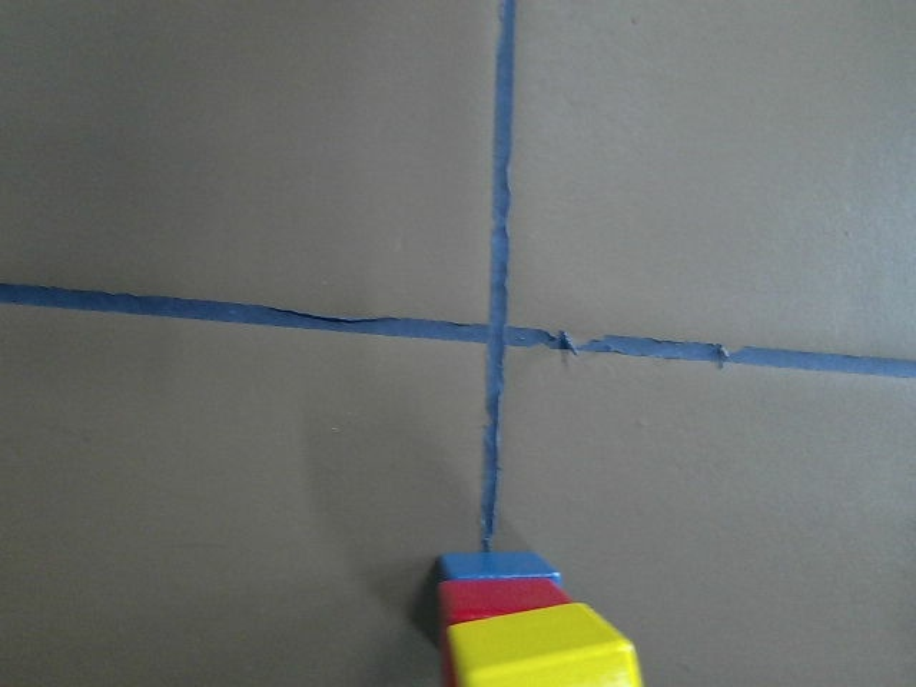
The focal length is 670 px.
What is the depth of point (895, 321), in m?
0.381
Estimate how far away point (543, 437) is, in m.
0.347
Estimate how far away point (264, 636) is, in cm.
31.9
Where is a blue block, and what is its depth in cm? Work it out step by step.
Position in the image: (497, 564)
Endpoints: (439, 564), (554, 568)
Size in the image = sqrt((554 - 439)**2 + (568 - 564)**2) = 115 px
Real size ~ 5.3 cm
Distance = focal length * real size / size in the image = 670 * 5.3 / 115 = 30.9 cm
